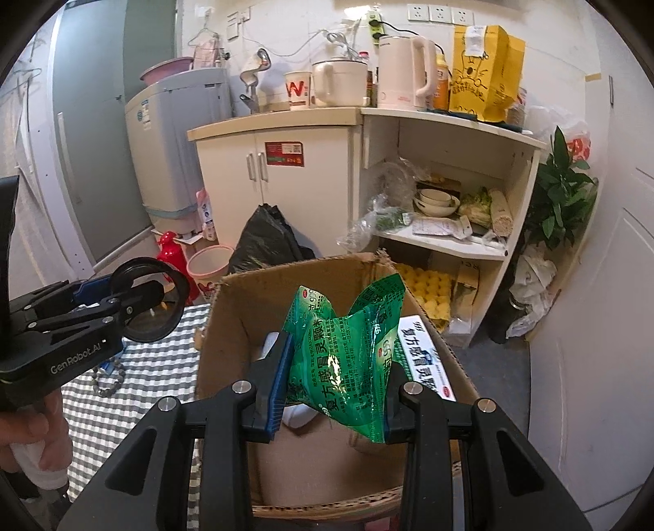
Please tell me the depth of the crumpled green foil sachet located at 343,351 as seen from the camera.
0.094 m
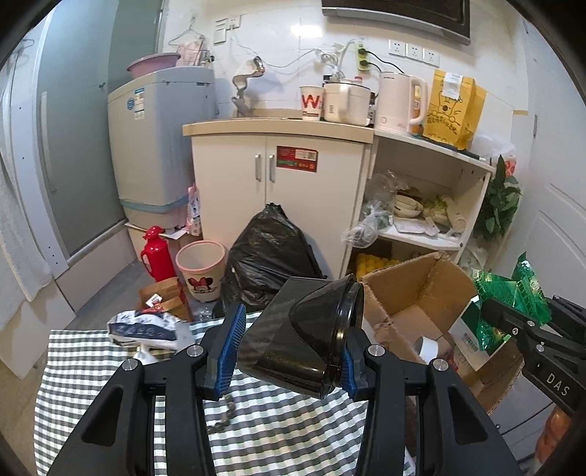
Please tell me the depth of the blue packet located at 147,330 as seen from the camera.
0.247 m
